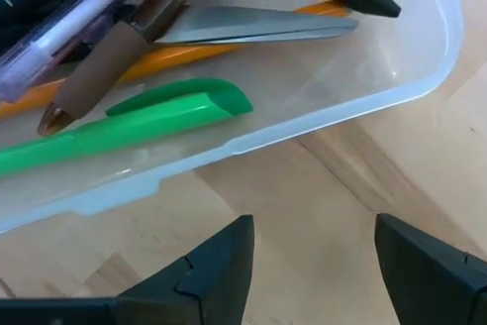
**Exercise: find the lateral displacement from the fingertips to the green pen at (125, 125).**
left: 0.071 m

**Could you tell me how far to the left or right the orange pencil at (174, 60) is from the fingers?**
left: 0.055 m

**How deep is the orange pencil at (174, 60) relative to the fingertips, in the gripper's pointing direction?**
0.034 m

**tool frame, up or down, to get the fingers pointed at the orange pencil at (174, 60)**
up

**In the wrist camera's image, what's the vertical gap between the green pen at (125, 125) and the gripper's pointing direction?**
up: 0.033 m

